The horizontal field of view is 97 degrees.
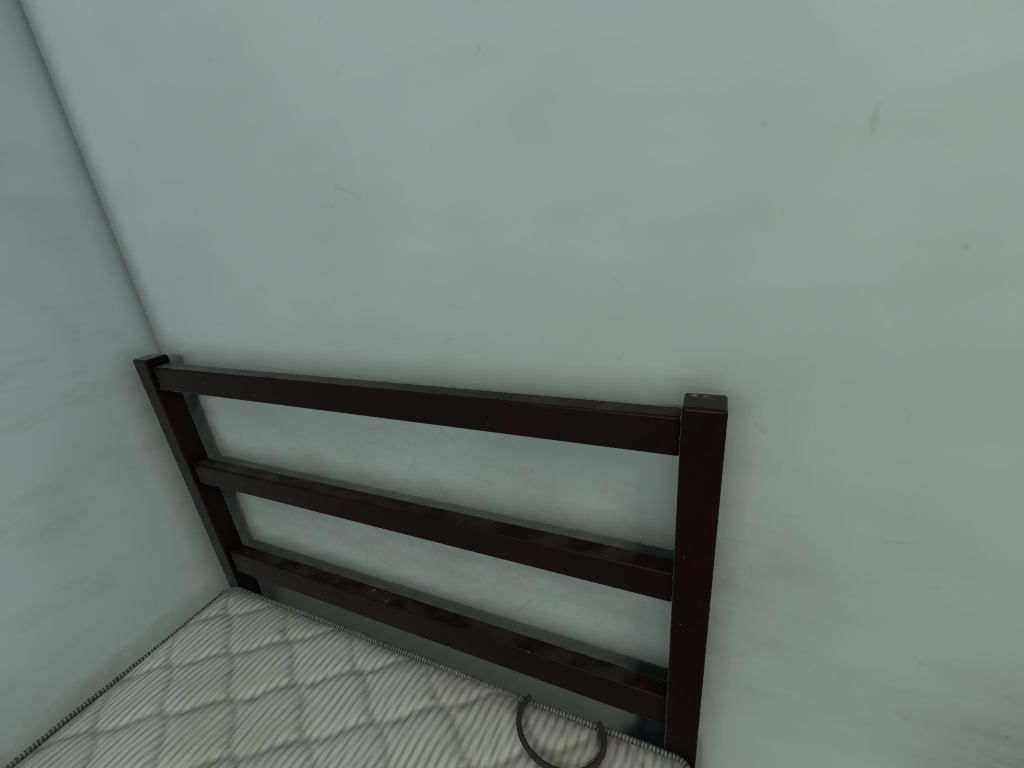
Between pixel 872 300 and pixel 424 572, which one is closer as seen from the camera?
pixel 872 300

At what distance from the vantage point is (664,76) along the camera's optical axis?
1.284 feet

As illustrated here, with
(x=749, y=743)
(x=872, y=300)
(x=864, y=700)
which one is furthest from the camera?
(x=749, y=743)

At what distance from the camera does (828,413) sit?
0.440 metres

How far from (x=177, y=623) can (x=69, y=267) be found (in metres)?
0.720

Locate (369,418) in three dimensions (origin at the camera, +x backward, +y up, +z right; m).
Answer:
(-0.709, -0.054, -0.224)

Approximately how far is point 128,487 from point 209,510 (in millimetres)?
141

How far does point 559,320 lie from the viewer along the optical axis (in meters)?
0.517

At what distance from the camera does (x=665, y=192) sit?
0.424 meters

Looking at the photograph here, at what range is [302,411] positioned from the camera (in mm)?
770

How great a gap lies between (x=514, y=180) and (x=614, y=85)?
0.126 metres

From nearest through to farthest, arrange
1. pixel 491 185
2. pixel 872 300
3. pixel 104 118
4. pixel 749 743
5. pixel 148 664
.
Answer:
1. pixel 872 300
2. pixel 491 185
3. pixel 749 743
4. pixel 104 118
5. pixel 148 664

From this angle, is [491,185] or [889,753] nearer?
[491,185]

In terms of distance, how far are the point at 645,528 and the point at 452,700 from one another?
42.8 cm

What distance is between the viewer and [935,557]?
450 mm

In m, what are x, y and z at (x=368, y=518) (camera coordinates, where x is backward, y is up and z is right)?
(-0.712, -0.212, -0.227)

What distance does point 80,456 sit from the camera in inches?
30.51

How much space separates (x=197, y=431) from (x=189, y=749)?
0.516 m

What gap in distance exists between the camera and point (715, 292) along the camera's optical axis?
44.0cm

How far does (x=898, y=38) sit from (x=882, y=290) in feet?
0.605

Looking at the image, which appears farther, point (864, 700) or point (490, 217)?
point (864, 700)

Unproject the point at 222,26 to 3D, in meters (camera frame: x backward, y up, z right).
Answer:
(-0.549, 0.436, -0.353)

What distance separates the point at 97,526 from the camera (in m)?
0.804
